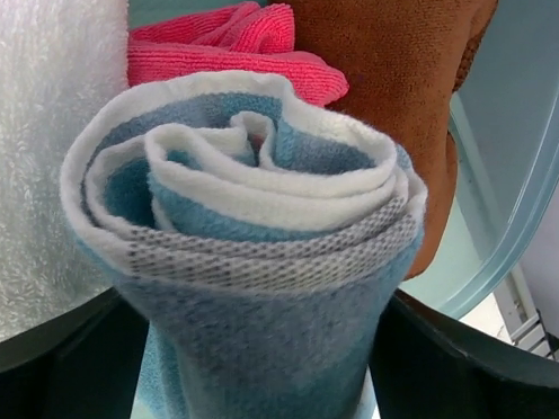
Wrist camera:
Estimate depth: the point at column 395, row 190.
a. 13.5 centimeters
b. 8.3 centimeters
b
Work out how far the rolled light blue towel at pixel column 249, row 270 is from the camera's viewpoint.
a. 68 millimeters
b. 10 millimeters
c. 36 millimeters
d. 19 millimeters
a
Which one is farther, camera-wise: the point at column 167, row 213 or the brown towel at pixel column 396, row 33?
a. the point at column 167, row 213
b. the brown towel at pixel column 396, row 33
b
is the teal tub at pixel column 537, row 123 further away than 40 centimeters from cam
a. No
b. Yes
a
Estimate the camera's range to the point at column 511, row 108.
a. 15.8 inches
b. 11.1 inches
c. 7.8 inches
b
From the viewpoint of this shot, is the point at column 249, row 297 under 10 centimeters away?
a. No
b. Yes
b
